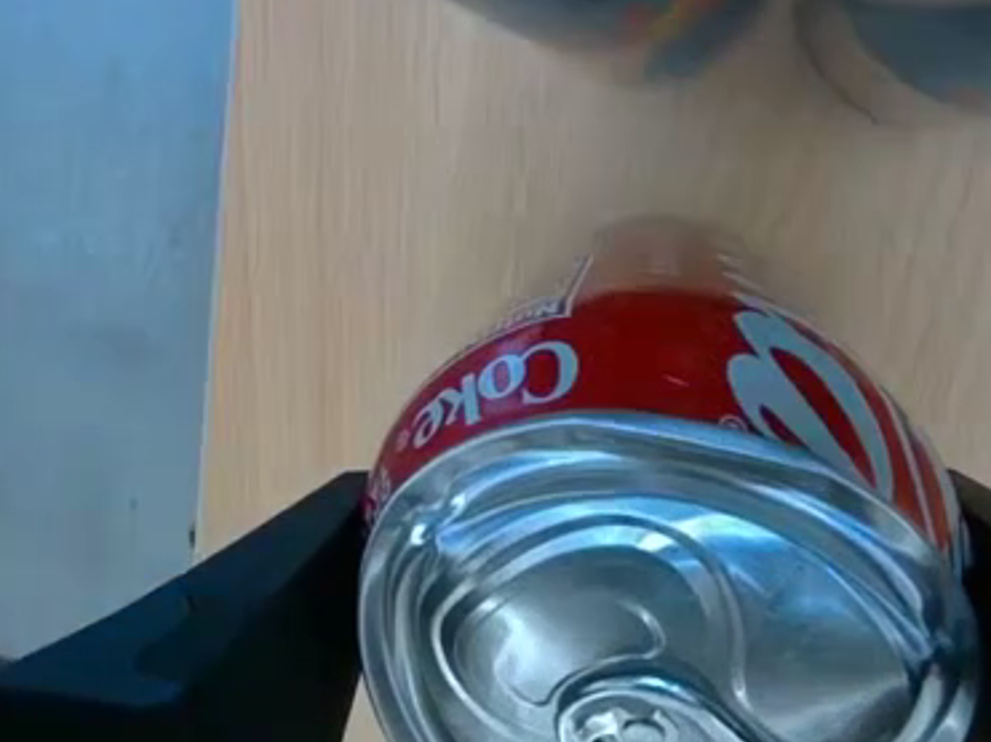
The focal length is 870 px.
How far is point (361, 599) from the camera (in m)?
0.08
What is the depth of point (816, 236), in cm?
18.2
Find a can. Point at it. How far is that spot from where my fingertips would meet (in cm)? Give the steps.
Where the fingertips would meet: pixel (617, 510), depth ~ 11.0 cm
Can: pixel (669, 617), depth ~ 7.3 cm
Ahead = object depth - fingertip depth = 7.3 - 11.0 = -3.7 cm
Right of the fingertips ~ 0.1 cm
Down from the fingertips ~ 0.3 cm
Straight-line distance = sqrt(ahead**2 + right**2 + down**2) = sqrt((-3.7)**2 + 0.1**2 + 0.3**2) = 3.7 cm
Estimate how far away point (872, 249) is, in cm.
18.0
